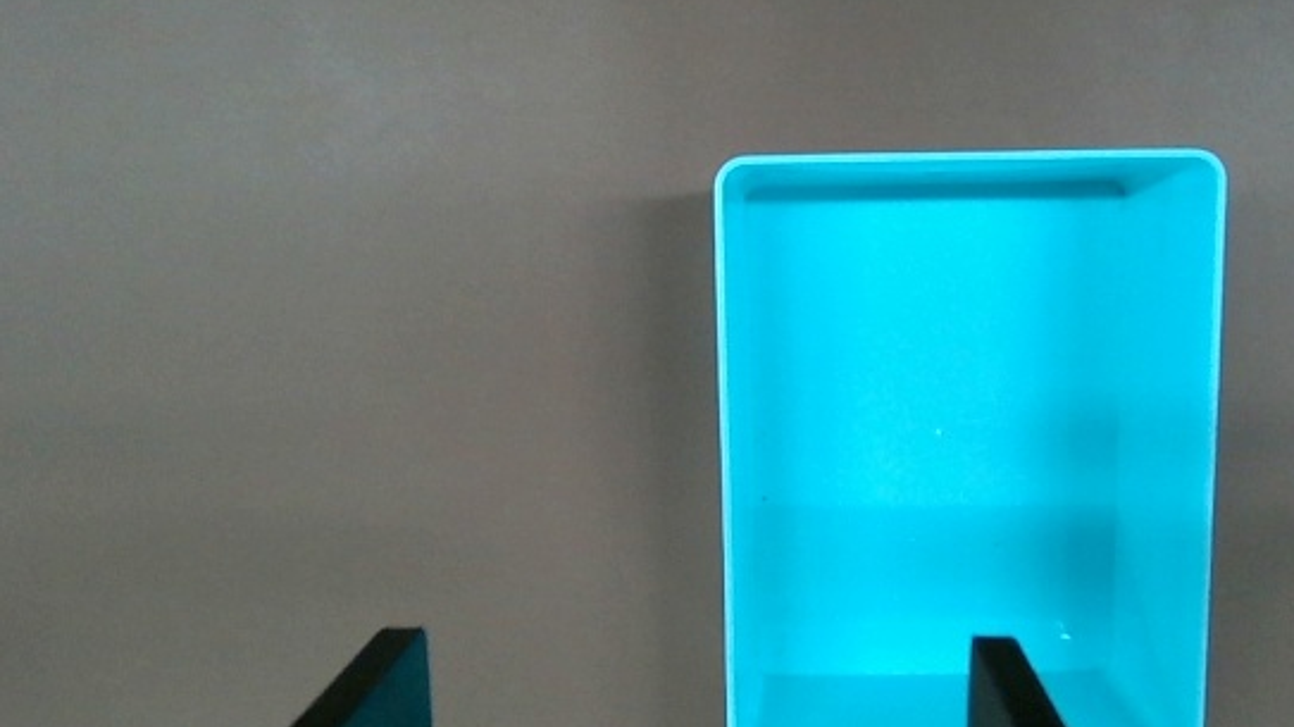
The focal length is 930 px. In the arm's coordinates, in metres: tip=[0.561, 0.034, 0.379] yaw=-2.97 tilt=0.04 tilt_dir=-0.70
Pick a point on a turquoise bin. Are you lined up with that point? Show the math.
Turquoise bin: at (971, 337)
Going straight down, the gripper lands at: (760, 364)
Error right in the image ≈ 0.123 m
Error up in the image ≈ 0.015 m
Image right, in the arm's axes = (cos(yaw), sin(yaw)) = (cos(-2.97), sin(-2.97)) = (-0.985, -0.171)
Image up, in the arm's axes = (-sin(yaw), cos(yaw)) = (0.171, -0.985)
Move = error right · image right + error up · image up = 0.123 · (-0.985, -0.171) + 0.015 · (0.171, -0.985) = (-0.119, -0.036) m
Goal = tip + move = (0.561, 0.034) + (-0.119, -0.036) = (0.442, -0.002) m
Length of the move = √((-0.119)² + (-0.036)²) = 0.124 m
Lined up (within 0.02 m)? 0.124 ≥ 0.02, so no
